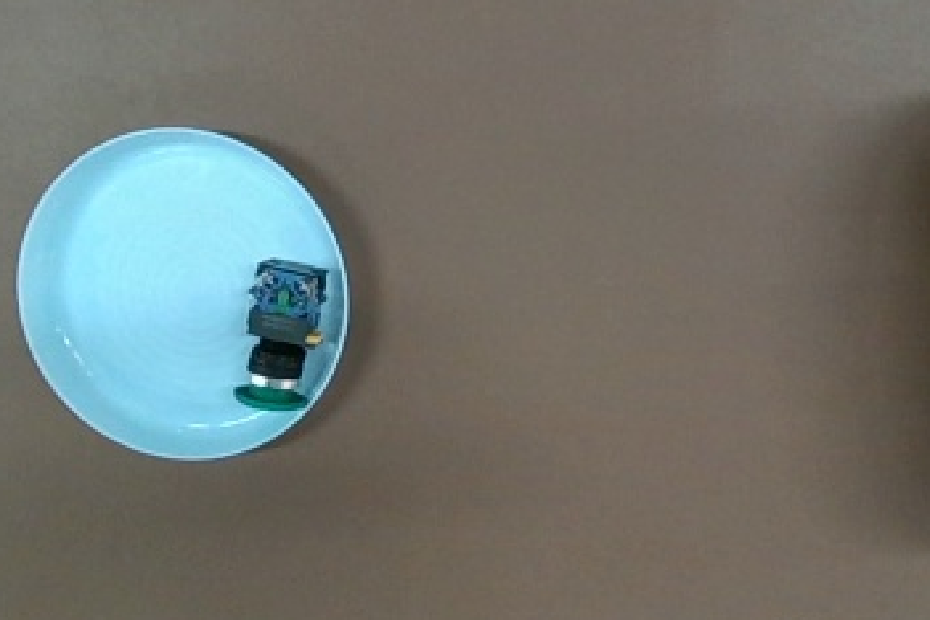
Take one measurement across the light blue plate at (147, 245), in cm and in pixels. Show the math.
Actual size: about 18.0 cm
Opposite edges: (70, 406), (295, 181)
Size in the image = sqrt((295 - 70)^2 + (406 - 181)^2) = 318 px
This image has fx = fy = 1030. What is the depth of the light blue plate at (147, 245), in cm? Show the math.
Distance from the camera = focal length * actual size / size in the image = 1030 * 18.0 / 318 = 58.3 cm
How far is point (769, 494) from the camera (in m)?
0.577
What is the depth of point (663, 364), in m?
0.570
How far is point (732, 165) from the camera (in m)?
0.554
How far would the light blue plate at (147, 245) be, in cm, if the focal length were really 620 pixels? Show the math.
Distance from the camera = focal length * actual size / size in the image = 620 * 18.0 / 318 = 35.1 cm
